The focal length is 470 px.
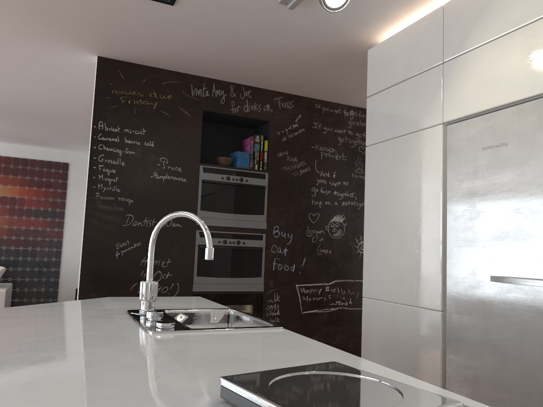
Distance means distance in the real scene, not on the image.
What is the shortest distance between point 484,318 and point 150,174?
7.98 ft

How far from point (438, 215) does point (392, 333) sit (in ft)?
2.31

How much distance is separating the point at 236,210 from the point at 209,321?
1.84 m

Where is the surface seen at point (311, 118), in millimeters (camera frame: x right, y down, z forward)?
(344, -737, 4100)

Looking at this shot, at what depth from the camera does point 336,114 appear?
13.8ft

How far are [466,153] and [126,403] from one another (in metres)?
1.89

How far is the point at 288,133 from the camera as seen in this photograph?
400 centimetres

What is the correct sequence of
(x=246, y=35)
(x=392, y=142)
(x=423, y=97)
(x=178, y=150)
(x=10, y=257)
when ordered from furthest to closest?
(x=10, y=257) > (x=178, y=150) > (x=246, y=35) > (x=392, y=142) > (x=423, y=97)

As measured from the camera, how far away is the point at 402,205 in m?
2.54

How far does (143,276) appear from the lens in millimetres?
3408

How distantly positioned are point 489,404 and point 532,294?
517 mm

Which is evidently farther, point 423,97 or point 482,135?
point 423,97

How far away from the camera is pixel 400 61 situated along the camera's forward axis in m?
2.65

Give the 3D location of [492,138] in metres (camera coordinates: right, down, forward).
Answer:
(0.97, -0.28, 2.06)

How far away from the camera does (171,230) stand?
11.5 ft

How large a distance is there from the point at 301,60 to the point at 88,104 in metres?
2.38

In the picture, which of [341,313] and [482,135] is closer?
[482,135]

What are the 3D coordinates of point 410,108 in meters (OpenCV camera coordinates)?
(0.75, -0.51, 2.55)

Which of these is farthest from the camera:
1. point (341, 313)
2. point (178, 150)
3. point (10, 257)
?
point (10, 257)

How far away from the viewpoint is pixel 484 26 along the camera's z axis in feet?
7.00

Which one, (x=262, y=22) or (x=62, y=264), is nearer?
(x=262, y=22)

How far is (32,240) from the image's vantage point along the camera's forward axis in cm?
667

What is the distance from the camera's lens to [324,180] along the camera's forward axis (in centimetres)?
411
